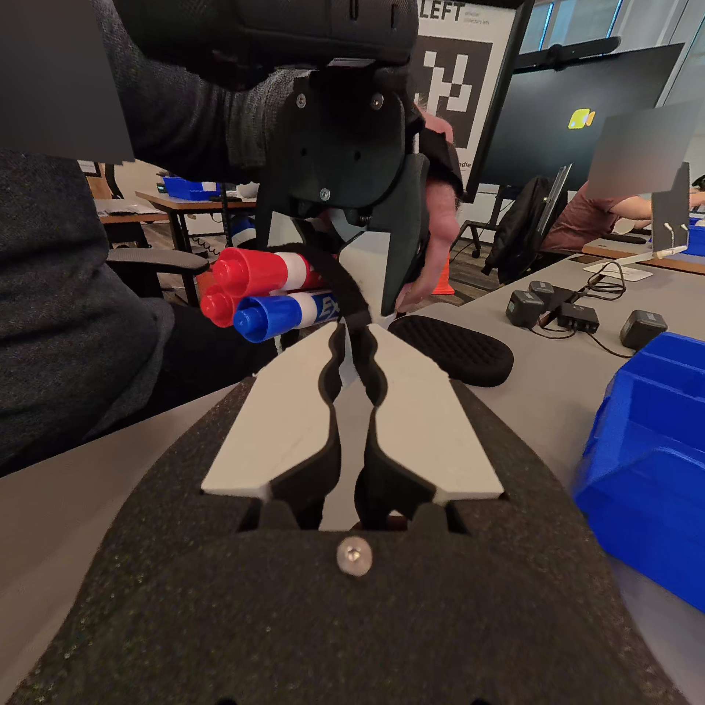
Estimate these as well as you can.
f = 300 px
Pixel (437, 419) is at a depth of 0.08 m.
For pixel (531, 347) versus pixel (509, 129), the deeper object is pixel (509, 129).
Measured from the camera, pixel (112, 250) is 0.60 m away.
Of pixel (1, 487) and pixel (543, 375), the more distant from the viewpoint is pixel (543, 375).
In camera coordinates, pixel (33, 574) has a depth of 0.18 m.
